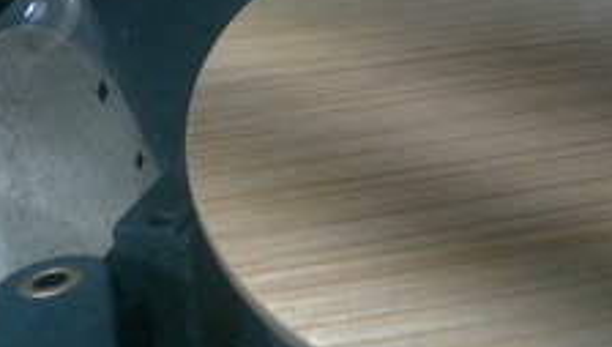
Estimate how far the wooden-lidded jar seen at (512, 165) lies from point (236, 247) in the physical scene. A rough figure will do.
approx 3 cm

Would you say point (542, 17) or point (135, 148) is farther from the camera?
Looks like point (135, 148).

Please determine how far apart point (416, 9) and point (512, 102) are. A rough figure will do.
Estimated: 2 cm.

What depth would a depth sensor at the camera report for the wooden-lidded jar seen at (512, 165)? A rough figure will do.
It's roughly 7 cm from the lens.

